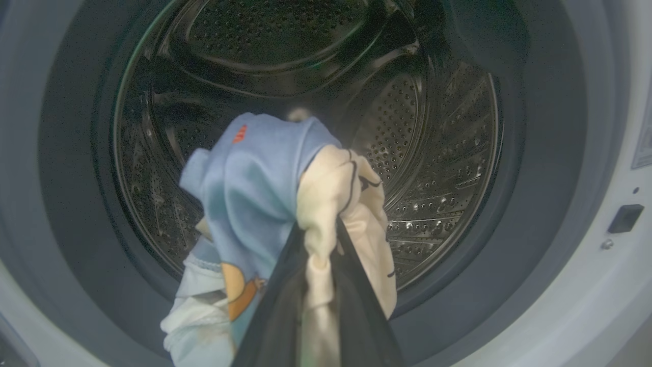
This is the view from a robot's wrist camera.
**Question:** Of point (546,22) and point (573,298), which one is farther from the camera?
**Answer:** point (573,298)

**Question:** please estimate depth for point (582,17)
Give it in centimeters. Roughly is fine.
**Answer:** 10 cm

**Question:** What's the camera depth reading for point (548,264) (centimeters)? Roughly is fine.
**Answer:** 17 cm

